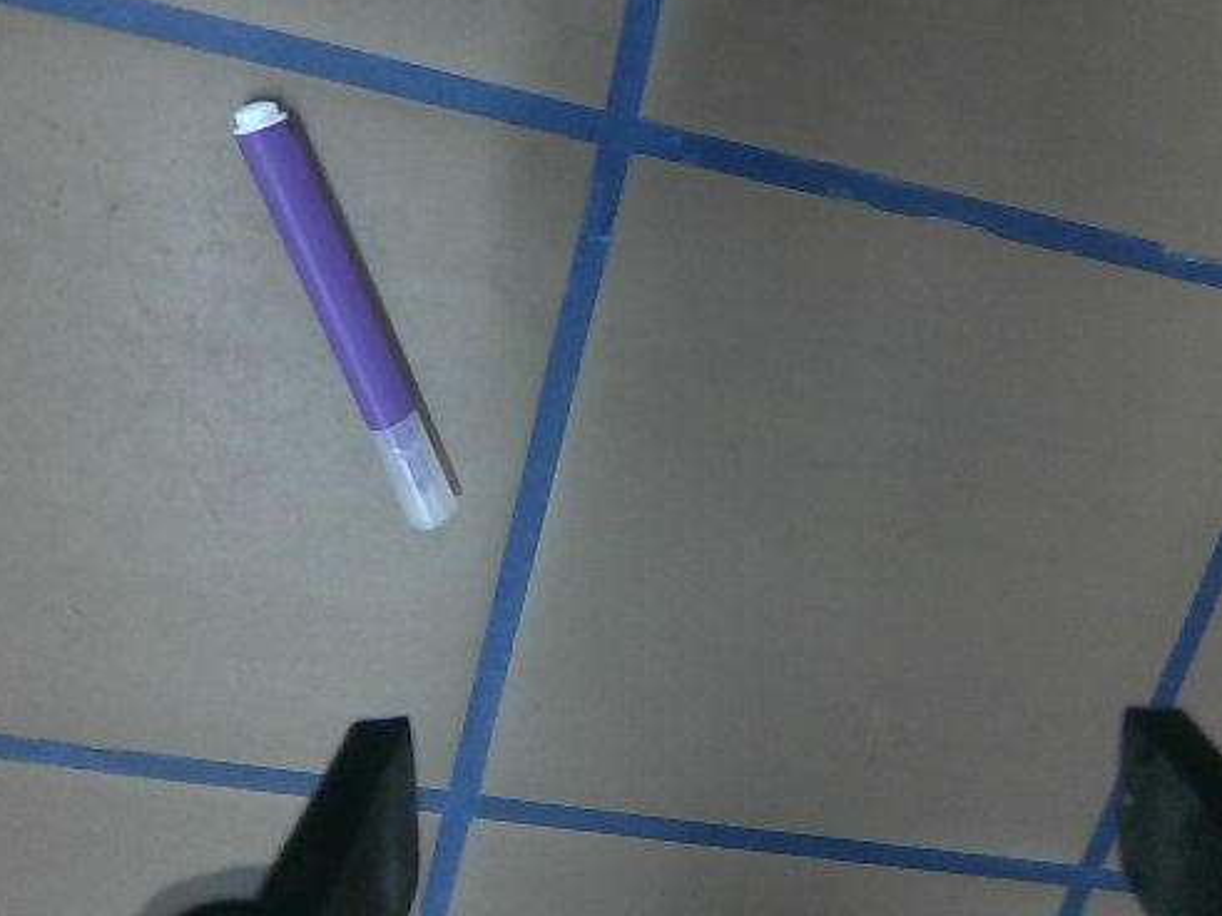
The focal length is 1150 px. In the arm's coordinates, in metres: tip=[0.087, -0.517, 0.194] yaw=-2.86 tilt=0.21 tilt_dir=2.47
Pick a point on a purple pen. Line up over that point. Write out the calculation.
Purple pen: pixel (275, 150)
Where the gripper would land: (634, 331)
Error right in the picture ≈ -0.097 m
Error up in the picture ≈ 0.060 m
Picture right, in the arm's axes = (cos(yaw), sin(yaw)) = (cos(-2.86), sin(-2.86)) = (-0.961, -0.278)
Picture up, in the arm's axes = (-sin(yaw), cos(yaw)) = (0.278, -0.961)
Move = error right × picture right + error up × picture up = -0.097 × (-0.961, -0.278) + 0.060 × (0.278, -0.961) = (0.110, -0.031) m
Goal = tip + move = (0.087, -0.517) + (0.110, -0.031) = (0.197, -0.548) m
Length of the move = √(0.110² + (-0.031)²) = 0.114 m
Lined up before moving (within 0.02 m)? 0.114 ≥ 0.02, so no
